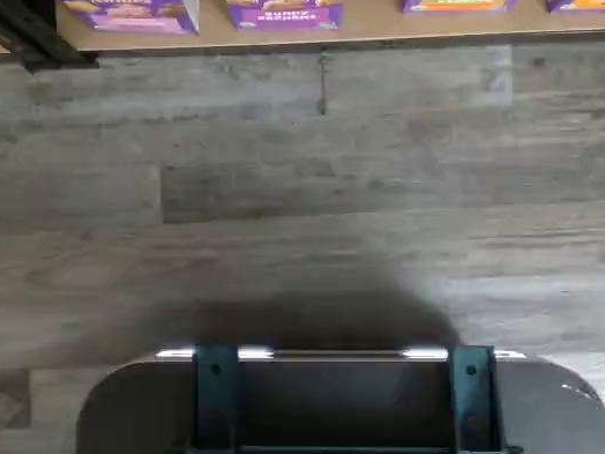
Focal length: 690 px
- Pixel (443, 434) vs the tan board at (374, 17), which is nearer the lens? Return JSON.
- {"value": "pixel (443, 434)"}
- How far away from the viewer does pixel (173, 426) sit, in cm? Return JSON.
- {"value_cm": 63.8}
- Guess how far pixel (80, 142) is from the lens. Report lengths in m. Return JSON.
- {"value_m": 1.000}
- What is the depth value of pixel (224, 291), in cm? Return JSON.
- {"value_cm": 98.5}
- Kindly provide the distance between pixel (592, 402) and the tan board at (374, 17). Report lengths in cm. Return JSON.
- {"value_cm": 55.2}
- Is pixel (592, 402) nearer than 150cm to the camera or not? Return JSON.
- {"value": true}
